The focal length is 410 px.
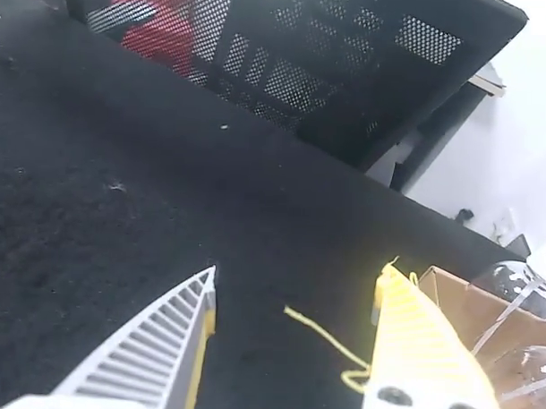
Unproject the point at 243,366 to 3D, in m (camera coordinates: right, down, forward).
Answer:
(-0.016, 0.090, 0.227)

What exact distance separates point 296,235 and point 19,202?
193 millimetres

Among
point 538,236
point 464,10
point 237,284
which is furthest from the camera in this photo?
point 538,236

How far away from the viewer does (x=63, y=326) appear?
204 mm

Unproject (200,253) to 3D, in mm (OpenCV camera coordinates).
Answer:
(-48, 33, 273)

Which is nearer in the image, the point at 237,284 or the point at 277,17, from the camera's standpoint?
the point at 237,284

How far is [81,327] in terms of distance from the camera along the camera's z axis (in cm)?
20.7

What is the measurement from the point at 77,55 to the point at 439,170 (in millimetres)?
1781

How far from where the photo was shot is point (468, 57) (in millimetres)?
377

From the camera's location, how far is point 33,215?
0.799 feet

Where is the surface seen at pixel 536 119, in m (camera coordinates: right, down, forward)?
(1.013, -0.327, 1.596)

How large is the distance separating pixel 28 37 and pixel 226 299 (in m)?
0.324

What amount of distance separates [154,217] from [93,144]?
0.274 feet

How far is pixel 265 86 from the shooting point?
0.492 m

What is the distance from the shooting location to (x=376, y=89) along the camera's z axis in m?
0.439

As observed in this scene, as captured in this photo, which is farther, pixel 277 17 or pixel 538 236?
pixel 538 236

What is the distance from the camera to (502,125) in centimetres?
171.7

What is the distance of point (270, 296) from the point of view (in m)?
0.270

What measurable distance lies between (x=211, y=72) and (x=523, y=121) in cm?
156.9

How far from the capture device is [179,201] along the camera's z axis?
29.9cm

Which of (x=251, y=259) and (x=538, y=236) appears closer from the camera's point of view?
(x=251, y=259)

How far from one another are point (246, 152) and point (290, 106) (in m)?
0.141

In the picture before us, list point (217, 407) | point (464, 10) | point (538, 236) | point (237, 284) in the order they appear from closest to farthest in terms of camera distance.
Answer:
point (217, 407) < point (237, 284) < point (464, 10) < point (538, 236)
